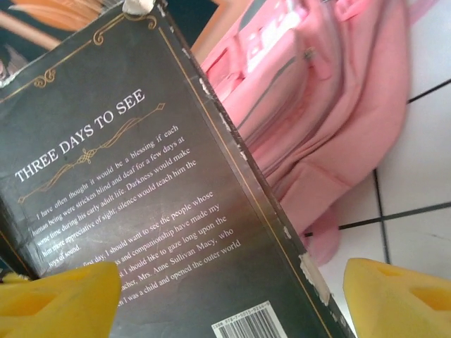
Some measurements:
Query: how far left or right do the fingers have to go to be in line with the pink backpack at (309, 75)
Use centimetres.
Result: 8.0 cm right.
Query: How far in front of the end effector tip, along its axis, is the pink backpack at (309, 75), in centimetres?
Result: 21.9 cm.
